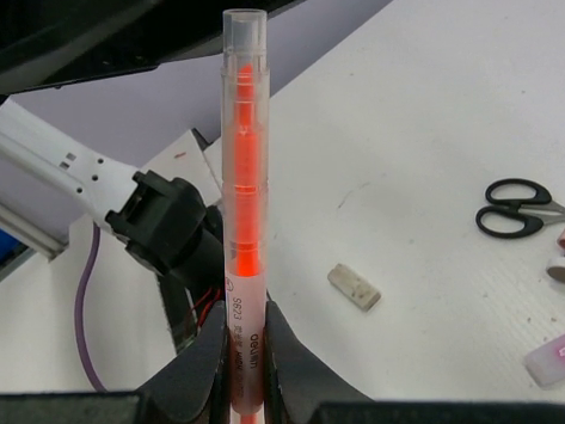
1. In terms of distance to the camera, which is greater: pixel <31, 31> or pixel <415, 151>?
Pixel <415, 151>.
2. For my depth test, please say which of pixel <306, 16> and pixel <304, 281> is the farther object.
Pixel <306, 16>.
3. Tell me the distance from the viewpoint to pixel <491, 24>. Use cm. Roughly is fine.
56 cm.
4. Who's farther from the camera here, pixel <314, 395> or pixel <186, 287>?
Pixel <186, 287>.
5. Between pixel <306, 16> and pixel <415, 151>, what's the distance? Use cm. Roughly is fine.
32 cm.
